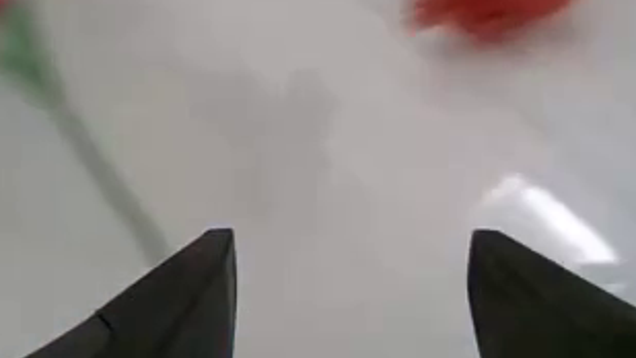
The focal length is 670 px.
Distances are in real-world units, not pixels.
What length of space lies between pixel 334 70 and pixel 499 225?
127mm

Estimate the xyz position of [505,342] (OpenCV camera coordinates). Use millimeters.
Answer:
(25, 22, 91)

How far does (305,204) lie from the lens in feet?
1.168

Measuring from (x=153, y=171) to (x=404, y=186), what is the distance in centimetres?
15.5

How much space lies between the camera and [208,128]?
15.52 inches

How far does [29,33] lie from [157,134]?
0.159 meters

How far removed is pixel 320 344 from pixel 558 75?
0.177 meters

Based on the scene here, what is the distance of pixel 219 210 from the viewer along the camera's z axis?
0.373 m

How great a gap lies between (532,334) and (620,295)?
23.2cm

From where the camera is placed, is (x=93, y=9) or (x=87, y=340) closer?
(x=87, y=340)

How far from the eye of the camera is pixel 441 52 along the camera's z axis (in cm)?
35.6

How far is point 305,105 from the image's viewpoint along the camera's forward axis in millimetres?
376

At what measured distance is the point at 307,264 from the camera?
13.54 inches

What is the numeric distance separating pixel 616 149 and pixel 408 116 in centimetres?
10.1

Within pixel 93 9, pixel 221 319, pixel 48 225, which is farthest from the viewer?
pixel 93 9

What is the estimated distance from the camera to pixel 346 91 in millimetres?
369

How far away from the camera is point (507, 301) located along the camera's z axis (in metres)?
0.089

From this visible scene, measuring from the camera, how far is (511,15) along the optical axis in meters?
0.322

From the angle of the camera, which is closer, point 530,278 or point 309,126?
point 530,278

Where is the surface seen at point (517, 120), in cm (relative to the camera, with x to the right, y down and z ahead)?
(9.8, -2.9, 32.9)

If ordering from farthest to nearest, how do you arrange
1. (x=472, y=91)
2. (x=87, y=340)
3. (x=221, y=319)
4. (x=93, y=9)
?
(x=93, y=9) > (x=472, y=91) > (x=221, y=319) > (x=87, y=340)

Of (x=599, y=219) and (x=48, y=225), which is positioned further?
(x=48, y=225)

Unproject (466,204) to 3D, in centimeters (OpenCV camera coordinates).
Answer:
(7.1, 1.2, 32.5)
